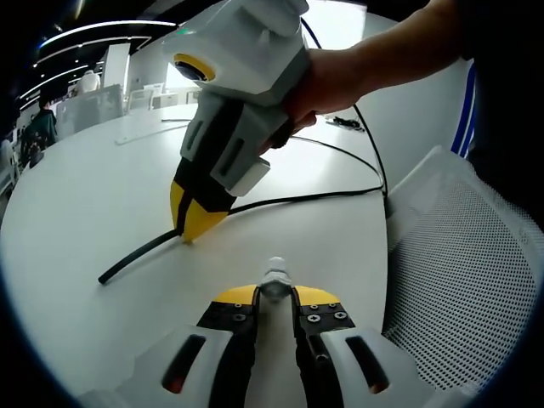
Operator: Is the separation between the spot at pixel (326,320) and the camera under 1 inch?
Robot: no
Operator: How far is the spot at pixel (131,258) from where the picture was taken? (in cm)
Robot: 11.6 centimetres
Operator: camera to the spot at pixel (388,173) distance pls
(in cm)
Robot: 208.1 centimetres
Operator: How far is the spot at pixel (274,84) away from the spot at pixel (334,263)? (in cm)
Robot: 16.1 centimetres
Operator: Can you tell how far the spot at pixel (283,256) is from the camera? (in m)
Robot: 0.164 metres
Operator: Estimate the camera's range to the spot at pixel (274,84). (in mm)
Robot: 81 millimetres
